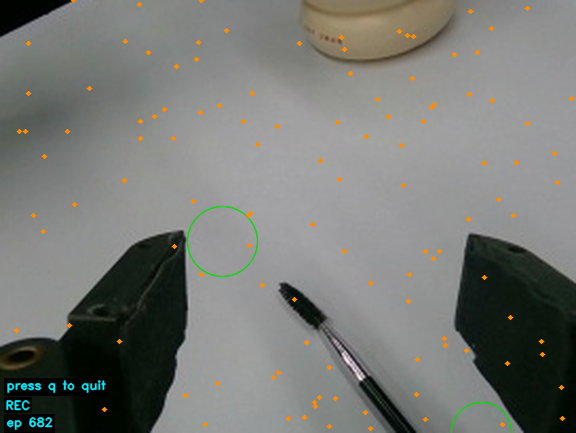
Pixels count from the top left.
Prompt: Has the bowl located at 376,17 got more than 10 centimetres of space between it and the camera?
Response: Yes

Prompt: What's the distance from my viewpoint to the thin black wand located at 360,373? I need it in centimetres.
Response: From the look of it, the thin black wand located at 360,373 is 17.4 centimetres from the camera.

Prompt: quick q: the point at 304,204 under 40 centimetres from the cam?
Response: Yes

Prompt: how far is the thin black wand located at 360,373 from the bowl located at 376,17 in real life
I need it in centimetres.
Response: The 3D distance between the bowl located at 376,17 and the thin black wand located at 360,373 comes to 20.2 centimetres.

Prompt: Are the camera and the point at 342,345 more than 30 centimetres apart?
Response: No

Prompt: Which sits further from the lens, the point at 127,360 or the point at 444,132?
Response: Of the pair the point at 444,132 and the point at 127,360, the one farther out is the point at 444,132.

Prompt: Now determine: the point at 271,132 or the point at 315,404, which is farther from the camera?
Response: Comparing the point at 271,132 with the point at 315,404, the object at greater depth is the point at 271,132.

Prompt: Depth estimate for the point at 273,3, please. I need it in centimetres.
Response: Seen from the camera, the point at 273,3 lies at a depth of 38.2 centimetres.

